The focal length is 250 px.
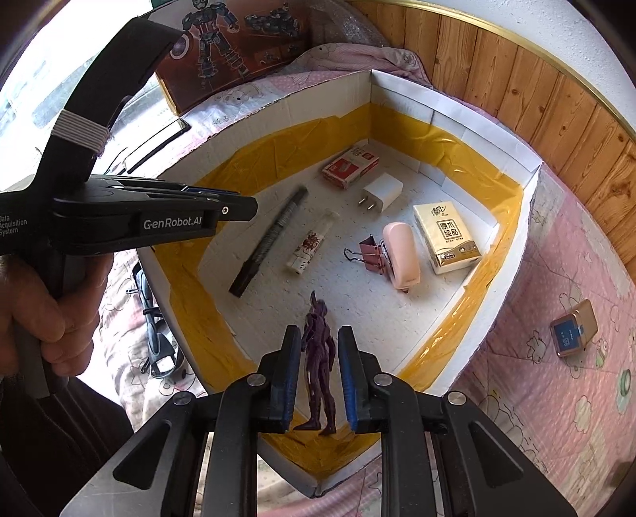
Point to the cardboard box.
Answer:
[529,187]

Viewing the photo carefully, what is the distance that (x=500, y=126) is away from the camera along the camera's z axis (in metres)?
0.345

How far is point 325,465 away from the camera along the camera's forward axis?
8.7cm

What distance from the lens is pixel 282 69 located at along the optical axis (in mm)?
504

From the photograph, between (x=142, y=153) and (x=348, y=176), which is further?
(x=142, y=153)

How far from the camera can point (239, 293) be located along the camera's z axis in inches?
9.43

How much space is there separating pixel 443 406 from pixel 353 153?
0.987 ft

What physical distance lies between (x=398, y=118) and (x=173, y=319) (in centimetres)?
31.0

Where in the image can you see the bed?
[557,398]

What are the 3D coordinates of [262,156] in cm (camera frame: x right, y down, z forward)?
(-5.4, -11.2, 22.2)

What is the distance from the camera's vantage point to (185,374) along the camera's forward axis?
0.660 feet

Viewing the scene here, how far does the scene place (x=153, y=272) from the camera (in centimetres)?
13.2

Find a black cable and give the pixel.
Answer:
(153, 338)

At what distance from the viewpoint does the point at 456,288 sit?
0.705 ft

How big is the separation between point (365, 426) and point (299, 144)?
25.9 cm

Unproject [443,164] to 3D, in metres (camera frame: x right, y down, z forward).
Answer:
(0.154, -0.127, 0.251)

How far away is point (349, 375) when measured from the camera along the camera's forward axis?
8.4 cm

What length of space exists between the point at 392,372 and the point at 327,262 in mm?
122

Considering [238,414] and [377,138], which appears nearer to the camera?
[238,414]

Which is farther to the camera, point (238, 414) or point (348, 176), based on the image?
point (348, 176)
